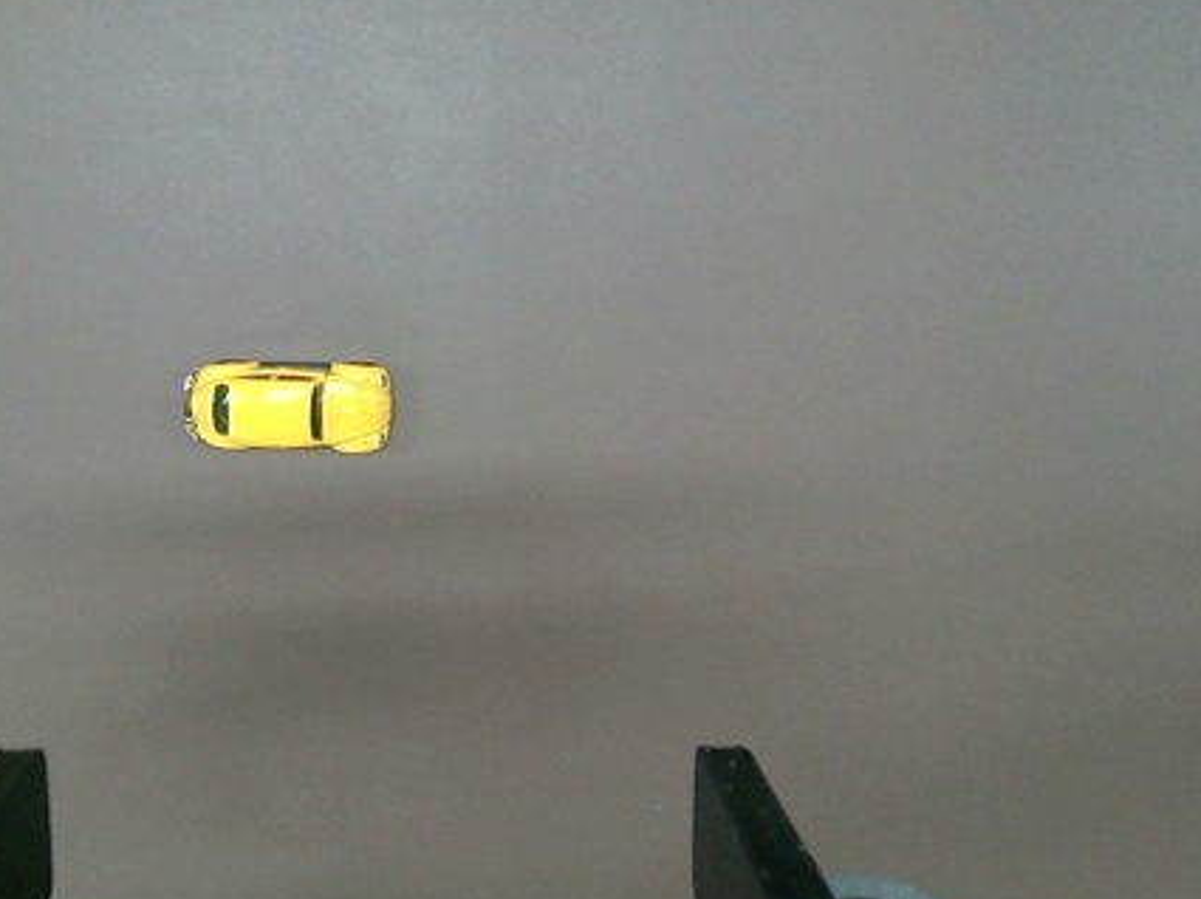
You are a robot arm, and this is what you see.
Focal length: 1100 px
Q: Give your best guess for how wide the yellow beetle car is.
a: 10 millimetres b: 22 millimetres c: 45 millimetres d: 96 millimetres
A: c: 45 millimetres
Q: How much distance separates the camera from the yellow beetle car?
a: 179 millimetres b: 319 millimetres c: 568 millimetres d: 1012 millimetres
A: c: 568 millimetres
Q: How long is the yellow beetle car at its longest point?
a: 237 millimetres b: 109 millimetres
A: b: 109 millimetres
